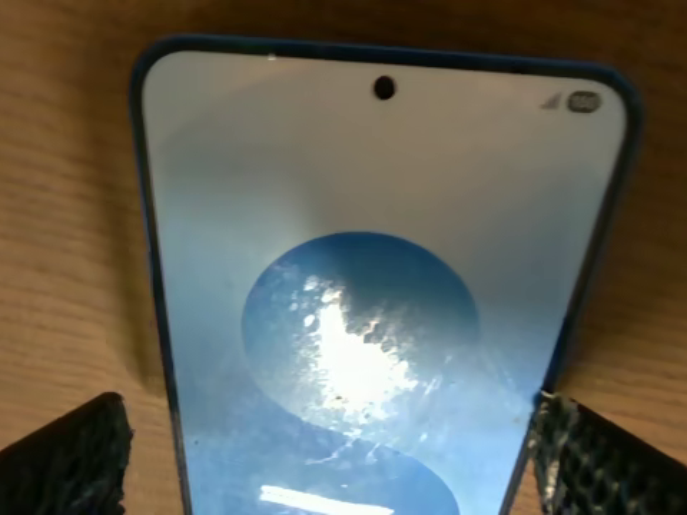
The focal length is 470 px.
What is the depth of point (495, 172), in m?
0.075
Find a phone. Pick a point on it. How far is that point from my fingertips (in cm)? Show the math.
Where the fingertips would meet: at (333, 422), depth: about 9.5 cm
Phone: at (381, 183), depth: about 7.6 cm
Ahead = object depth - fingertip depth = 7.6 - 9.5 = -1.9 cm
Right of the fingertips: about 0.8 cm
Down from the fingertips: about -4.6 cm
Total distance = sqrt(ahead^2 + right^2 + down^2) = sqrt((-1.9)^2 + 0.8^2 + (-4.6)^2) = 5.0 cm
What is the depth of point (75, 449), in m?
0.077
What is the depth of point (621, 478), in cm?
7.0
